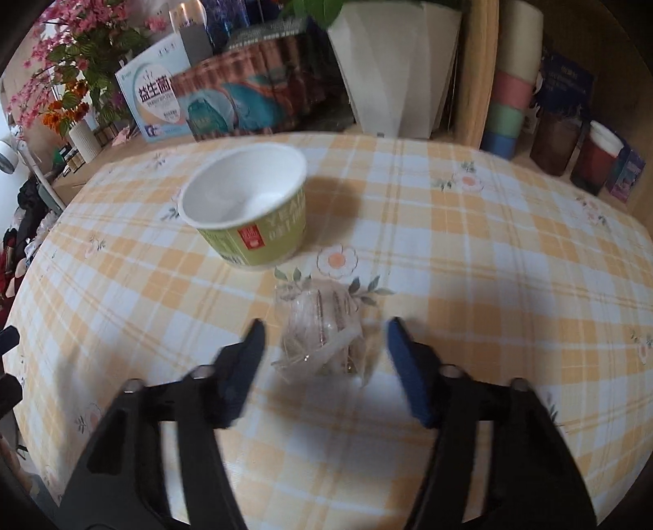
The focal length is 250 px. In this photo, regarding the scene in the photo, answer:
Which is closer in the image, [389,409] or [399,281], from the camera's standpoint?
[389,409]

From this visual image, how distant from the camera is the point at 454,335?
0.13m

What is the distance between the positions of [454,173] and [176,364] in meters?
0.28

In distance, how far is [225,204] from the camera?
0.599 feet

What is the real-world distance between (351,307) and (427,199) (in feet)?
0.37

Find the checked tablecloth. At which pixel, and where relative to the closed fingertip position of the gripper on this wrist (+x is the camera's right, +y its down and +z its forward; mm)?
[490, 285], offset (106, -20, 11)

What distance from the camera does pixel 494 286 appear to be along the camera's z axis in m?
0.14

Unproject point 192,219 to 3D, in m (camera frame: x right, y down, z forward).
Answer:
(-0.079, -0.025, 0.132)

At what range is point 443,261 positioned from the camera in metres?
0.15

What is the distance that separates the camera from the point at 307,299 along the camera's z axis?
0.15 m

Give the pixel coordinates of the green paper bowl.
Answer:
(249,212)

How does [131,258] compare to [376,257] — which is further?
[131,258]

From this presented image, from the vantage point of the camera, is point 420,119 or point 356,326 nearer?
point 356,326

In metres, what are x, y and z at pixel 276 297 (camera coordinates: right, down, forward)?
(-0.031, 0.022, 0.153)

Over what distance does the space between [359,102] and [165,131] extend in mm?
466

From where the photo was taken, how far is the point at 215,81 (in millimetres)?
255

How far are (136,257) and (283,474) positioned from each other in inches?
8.62

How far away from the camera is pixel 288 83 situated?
0.919 ft

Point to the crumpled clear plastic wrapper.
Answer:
(323, 330)

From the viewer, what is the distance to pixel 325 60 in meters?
0.35
